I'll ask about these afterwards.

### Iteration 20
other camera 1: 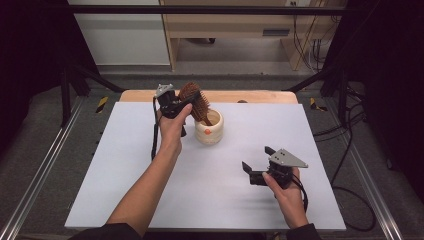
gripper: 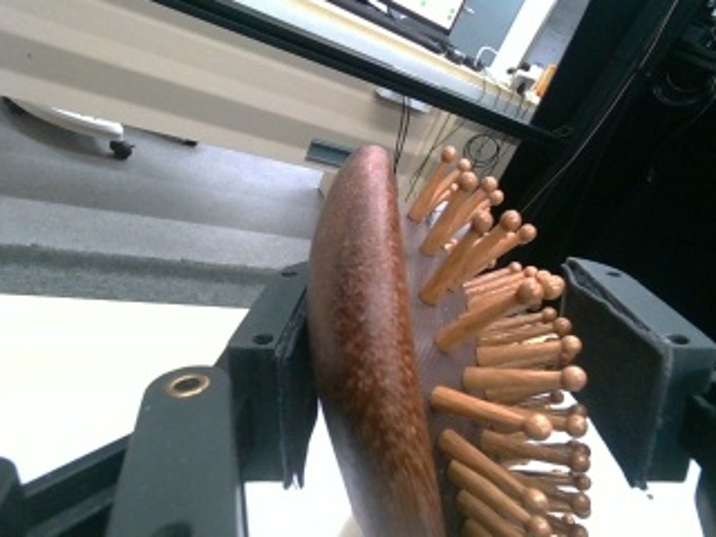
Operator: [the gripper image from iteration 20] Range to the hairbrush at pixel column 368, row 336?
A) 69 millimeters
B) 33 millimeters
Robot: A)
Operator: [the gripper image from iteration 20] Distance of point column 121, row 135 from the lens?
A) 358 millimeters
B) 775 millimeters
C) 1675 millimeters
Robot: C)

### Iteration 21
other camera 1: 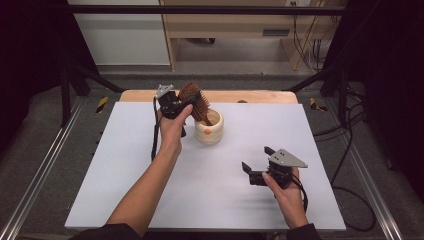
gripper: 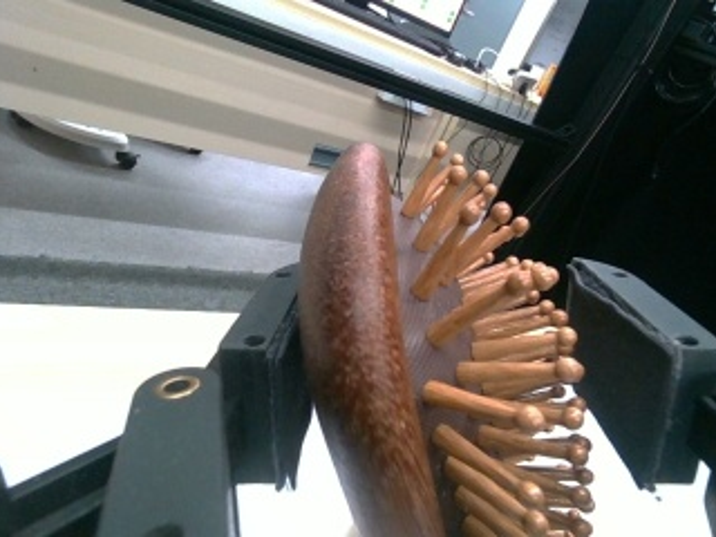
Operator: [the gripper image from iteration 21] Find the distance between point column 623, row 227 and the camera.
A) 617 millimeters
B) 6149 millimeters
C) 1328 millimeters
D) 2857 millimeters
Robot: C)
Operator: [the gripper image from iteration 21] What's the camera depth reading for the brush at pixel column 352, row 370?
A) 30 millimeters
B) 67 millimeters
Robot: B)
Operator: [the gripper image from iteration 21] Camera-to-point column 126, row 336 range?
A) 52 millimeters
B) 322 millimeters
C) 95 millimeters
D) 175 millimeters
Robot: B)
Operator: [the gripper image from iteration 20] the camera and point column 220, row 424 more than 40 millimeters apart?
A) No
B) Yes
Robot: B)
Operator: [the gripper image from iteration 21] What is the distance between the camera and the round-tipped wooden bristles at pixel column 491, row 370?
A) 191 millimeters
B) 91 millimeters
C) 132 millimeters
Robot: B)
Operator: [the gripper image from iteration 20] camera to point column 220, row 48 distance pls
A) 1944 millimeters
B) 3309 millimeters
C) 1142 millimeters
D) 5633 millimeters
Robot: C)
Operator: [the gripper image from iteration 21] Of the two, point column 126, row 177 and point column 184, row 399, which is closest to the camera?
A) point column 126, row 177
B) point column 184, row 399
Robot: B)
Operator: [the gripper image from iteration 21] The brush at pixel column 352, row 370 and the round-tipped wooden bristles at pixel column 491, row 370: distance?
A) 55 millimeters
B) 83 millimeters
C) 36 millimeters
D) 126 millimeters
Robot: C)
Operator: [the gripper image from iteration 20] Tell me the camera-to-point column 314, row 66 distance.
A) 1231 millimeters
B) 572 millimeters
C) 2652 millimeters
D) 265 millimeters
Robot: A)
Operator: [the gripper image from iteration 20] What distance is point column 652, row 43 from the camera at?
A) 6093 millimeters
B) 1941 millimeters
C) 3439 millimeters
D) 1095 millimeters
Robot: D)
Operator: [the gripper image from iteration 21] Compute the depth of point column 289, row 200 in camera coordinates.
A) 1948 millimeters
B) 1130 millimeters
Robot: A)
